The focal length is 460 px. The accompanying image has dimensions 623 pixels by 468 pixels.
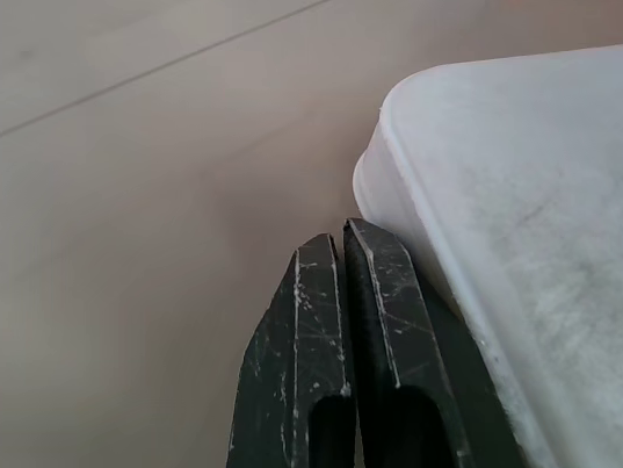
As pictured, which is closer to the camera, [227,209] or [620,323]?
[620,323]

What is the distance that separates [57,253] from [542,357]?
0.322ft

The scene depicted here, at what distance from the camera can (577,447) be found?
0.062m

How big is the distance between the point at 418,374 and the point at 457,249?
0.027 m

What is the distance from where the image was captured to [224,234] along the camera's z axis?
10.7 centimetres

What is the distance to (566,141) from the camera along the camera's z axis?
0.327 feet

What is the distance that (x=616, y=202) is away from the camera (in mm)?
90

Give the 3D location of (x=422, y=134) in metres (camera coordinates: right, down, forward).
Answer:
(0.023, -0.020, 0.093)

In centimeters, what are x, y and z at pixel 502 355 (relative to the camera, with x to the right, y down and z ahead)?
(2.8, 1.8, 6.8)

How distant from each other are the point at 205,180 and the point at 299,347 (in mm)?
67

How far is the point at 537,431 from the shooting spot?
2.52 inches

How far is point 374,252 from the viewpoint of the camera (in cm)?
8.1

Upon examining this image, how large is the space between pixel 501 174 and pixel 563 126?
0.026 metres

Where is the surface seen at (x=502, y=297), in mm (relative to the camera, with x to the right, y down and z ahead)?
(30, 10, 73)

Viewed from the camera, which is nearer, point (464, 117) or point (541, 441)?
point (541, 441)

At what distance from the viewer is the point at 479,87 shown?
0.346 ft

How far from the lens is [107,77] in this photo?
13.4 centimetres

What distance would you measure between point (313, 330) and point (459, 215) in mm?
36

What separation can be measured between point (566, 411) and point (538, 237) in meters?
0.030

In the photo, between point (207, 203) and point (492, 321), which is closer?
point (492, 321)

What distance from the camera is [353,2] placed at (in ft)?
0.544
